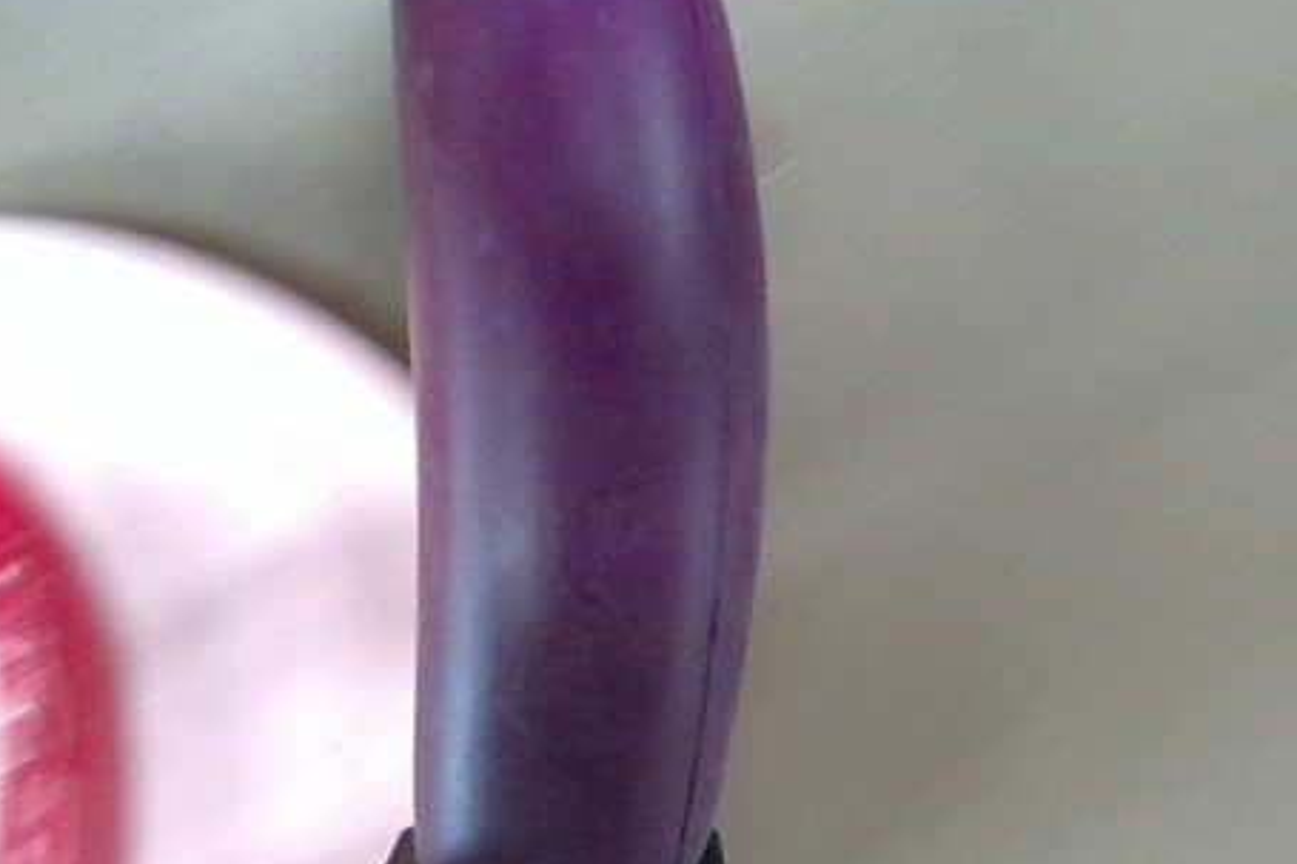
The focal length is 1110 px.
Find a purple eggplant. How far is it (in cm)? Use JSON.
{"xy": [574, 132], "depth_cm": 11.1}
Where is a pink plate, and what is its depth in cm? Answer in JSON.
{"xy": [206, 434], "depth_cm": 21.4}
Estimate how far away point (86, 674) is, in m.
0.226
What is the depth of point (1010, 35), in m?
0.218
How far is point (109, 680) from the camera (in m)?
0.227
